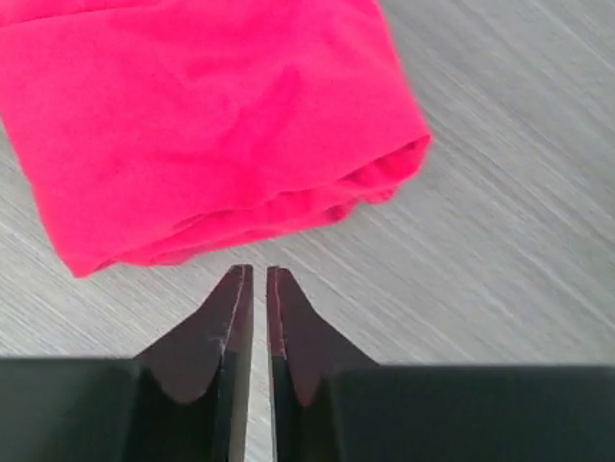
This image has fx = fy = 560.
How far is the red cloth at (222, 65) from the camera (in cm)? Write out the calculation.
Real size ≈ 20.1 cm
Edges: (14, 147), (377, 6)
Apparent size = √((377 − 14)² + (147 − 6)²) = 389 px
Depth = focal length × real size ÷ apparent size = 560 × 20.1 ÷ 389 = 28.9 cm
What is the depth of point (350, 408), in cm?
4.0
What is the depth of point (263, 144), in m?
0.274
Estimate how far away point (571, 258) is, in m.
0.344
